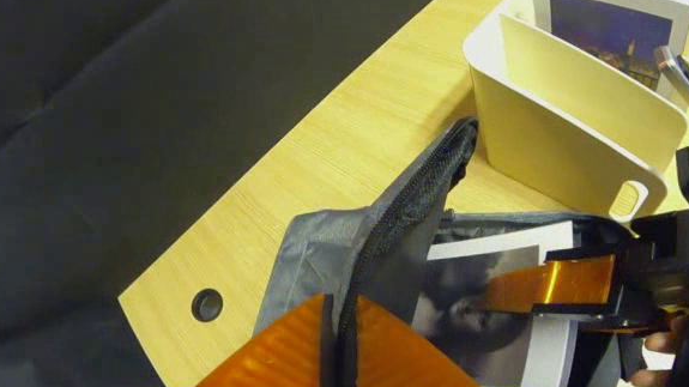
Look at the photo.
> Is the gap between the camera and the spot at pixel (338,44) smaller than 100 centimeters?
Yes.
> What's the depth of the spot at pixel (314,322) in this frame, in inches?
4.8 inches.
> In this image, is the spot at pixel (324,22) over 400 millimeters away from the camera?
Yes.
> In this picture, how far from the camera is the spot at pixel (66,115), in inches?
12.5 inches.
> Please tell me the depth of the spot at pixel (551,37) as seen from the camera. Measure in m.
0.313 meters.
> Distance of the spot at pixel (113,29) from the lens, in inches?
11.7 inches.
